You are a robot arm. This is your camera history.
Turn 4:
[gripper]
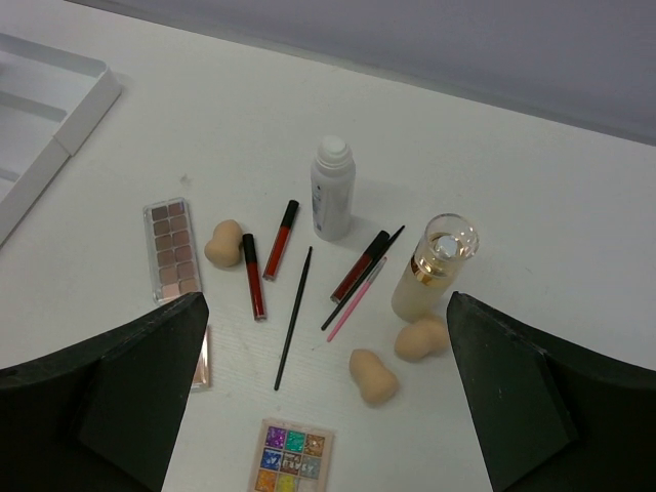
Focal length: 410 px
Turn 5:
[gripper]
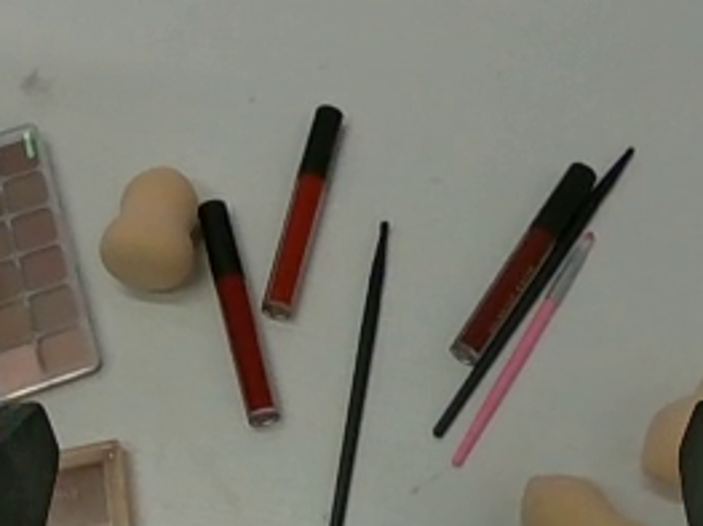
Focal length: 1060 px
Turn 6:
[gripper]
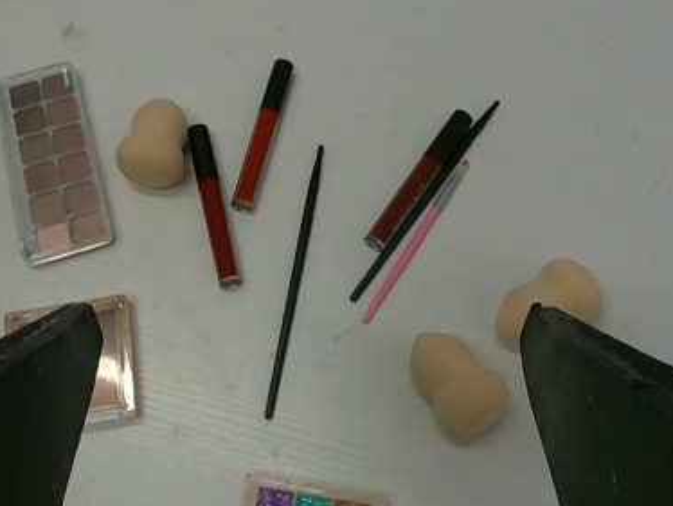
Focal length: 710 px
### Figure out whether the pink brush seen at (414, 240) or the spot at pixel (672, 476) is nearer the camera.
spot at pixel (672, 476)

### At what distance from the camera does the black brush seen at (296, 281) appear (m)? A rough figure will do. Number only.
0.40

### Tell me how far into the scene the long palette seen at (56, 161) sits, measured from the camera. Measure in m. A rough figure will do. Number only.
0.42

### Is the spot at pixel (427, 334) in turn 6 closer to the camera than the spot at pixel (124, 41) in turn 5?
yes

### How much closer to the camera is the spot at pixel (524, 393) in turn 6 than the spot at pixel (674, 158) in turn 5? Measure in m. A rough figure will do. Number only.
0.08

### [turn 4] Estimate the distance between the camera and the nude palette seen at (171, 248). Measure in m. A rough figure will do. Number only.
0.47

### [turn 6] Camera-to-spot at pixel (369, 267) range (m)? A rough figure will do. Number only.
0.40

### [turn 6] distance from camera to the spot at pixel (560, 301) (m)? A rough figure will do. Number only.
0.37

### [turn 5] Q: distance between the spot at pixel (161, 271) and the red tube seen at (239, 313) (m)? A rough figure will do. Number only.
0.04

